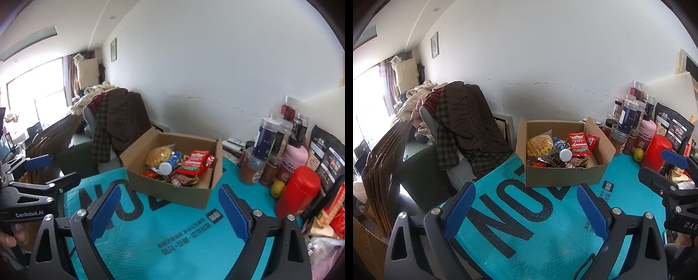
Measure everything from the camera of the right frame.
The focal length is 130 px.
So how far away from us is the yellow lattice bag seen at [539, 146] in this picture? Approx. 40.3 cm.
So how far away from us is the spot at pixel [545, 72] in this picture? Approx. 65.9 cm.
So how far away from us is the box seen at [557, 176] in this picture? Approx. 32.4 cm.
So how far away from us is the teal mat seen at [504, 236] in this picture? Approx. 24.3 cm.
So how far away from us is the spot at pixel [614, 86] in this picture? Approx. 47.7 cm.
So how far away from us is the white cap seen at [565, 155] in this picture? Approx. 32.7 cm.
